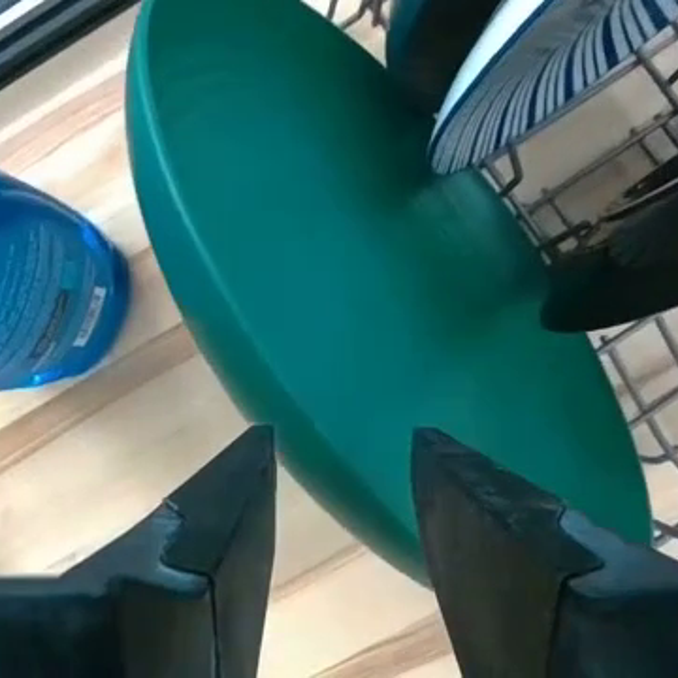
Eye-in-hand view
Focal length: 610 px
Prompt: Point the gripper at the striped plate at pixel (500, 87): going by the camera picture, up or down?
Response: up

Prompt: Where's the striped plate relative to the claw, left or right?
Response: right

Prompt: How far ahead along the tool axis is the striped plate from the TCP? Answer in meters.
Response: 0.125 meters

